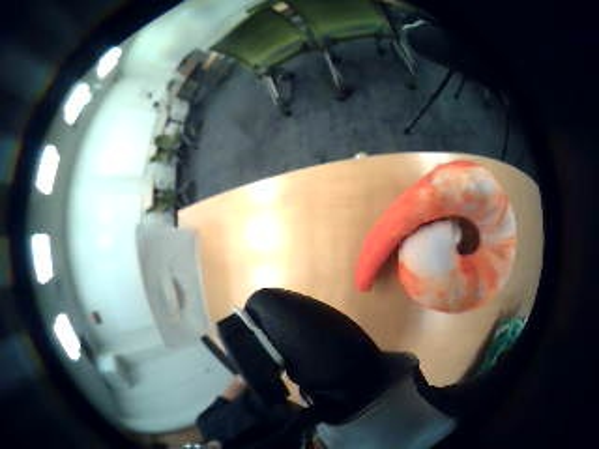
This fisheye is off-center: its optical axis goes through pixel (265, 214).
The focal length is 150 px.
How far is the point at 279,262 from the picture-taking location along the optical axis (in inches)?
7.60

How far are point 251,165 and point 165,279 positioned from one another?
122.3 centimetres

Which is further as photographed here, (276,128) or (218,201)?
(276,128)

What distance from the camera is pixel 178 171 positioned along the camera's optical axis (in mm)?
2800

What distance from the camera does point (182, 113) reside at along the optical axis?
9.012 ft

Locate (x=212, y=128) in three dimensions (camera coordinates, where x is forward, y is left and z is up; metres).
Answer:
(1.953, 0.833, 1.350)

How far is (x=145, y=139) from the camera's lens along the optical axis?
7.590 ft

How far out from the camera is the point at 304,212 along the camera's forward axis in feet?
0.551

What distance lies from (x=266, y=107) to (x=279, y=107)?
12.25 inches

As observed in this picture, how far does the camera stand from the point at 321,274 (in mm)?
153

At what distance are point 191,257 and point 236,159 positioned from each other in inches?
53.10

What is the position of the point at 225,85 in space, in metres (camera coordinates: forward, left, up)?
(1.892, 0.702, 2.245)

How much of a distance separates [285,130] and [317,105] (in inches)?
12.87

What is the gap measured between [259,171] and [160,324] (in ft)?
4.043

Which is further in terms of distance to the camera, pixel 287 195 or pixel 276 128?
pixel 276 128

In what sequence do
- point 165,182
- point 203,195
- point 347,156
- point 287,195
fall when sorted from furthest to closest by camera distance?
point 165,182 → point 203,195 → point 347,156 → point 287,195

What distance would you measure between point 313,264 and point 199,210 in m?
0.333

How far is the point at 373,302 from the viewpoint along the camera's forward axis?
0.111 m

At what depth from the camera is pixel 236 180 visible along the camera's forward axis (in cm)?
146.3

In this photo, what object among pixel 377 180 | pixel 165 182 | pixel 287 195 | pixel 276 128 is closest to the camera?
pixel 377 180

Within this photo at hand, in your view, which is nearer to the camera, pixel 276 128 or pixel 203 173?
pixel 276 128

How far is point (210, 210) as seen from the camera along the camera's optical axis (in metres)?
0.331

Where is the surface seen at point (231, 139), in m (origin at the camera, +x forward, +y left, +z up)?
(1.593, 0.422, 0.912)
